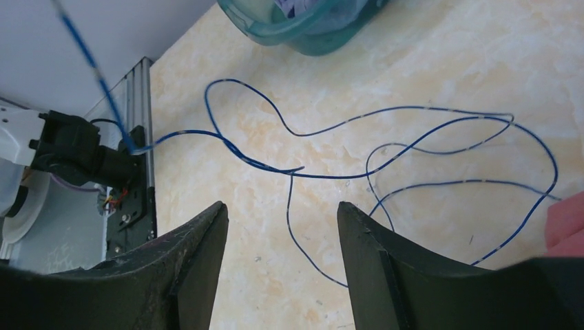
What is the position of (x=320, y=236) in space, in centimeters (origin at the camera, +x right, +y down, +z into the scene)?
(2.8, 6.9, 29.5)

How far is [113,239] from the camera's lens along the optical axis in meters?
0.484

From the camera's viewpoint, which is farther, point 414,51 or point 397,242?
point 414,51

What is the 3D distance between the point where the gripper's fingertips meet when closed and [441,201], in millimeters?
161

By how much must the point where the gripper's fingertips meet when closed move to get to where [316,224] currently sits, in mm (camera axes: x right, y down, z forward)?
(28, 38, 153)

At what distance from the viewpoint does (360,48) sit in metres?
0.348

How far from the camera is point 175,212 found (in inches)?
17.08

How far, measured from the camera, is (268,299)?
0.993 ft

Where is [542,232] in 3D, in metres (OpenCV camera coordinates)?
(0.174, 0.045, 0.204)

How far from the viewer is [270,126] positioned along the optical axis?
385 millimetres

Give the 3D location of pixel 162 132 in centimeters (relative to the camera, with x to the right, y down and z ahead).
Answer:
(-23.2, -6.2, 53.1)

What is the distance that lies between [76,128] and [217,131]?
0.672 feet

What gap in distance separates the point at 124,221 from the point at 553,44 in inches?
22.32

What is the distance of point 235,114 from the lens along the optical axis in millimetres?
434

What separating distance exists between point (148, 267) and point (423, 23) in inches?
13.61

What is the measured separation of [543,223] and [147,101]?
2.088ft

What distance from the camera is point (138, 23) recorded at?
0.623m

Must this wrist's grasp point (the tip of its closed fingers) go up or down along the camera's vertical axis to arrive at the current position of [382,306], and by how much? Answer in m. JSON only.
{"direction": "down", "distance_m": 0.018}

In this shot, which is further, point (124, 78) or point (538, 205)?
point (124, 78)

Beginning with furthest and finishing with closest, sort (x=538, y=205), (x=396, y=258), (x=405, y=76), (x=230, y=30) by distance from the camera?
(x=230, y=30)
(x=405, y=76)
(x=538, y=205)
(x=396, y=258)

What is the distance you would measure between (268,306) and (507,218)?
0.740 ft

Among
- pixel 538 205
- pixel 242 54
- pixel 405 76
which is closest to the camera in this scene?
pixel 538 205

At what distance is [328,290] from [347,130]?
161mm

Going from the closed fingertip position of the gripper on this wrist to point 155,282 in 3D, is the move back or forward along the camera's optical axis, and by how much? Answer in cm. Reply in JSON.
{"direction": "back", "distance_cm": 8.2}

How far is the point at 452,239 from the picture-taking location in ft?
0.763

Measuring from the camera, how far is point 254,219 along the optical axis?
1.142ft

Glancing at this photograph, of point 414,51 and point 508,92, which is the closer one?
point 508,92
